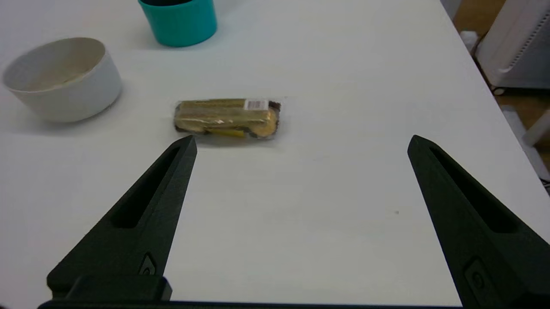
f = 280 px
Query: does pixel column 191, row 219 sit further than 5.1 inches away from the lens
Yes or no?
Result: Yes.
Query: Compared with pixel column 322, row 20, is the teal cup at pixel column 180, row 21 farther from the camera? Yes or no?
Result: No.
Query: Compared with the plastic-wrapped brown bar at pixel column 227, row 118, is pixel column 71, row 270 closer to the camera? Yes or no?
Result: Yes.
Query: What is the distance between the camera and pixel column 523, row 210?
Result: 0.249 metres.
